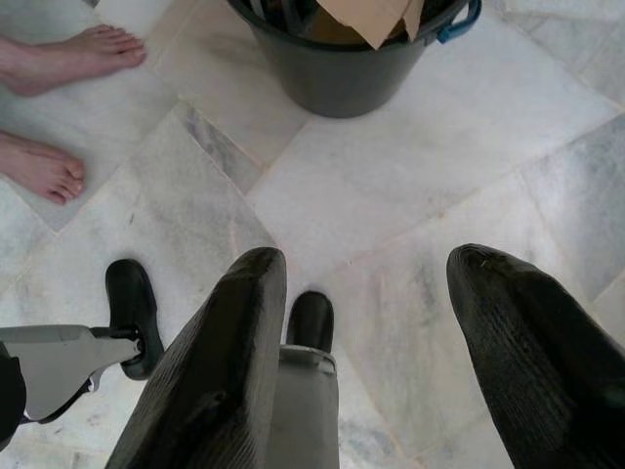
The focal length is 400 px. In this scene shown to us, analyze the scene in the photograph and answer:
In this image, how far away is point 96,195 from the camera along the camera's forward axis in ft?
2.23

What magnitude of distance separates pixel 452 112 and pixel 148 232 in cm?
54.7

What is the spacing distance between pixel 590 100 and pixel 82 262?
891mm

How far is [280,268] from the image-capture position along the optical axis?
9.9 cm

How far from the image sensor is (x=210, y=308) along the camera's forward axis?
6.9cm

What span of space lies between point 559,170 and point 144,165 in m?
0.69

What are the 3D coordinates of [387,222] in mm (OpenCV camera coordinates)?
(122, -17, 645)

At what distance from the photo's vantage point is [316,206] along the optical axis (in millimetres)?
653

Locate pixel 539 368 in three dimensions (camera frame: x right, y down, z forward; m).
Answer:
(0.036, 0.022, 0.062)

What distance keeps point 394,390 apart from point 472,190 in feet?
1.14

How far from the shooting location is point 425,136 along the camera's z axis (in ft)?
2.13

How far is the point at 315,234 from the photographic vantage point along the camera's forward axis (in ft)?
2.14

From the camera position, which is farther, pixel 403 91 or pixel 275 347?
pixel 403 91

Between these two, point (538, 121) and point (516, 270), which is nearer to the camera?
point (516, 270)

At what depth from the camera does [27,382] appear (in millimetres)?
356

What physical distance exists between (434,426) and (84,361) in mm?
514

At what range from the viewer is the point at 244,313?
0.222 ft

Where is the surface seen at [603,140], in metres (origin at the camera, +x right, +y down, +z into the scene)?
(0.472, -0.151, 0.638)

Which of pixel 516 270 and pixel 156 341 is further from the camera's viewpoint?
pixel 156 341

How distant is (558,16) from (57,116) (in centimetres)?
87.0

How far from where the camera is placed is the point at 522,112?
2.112ft
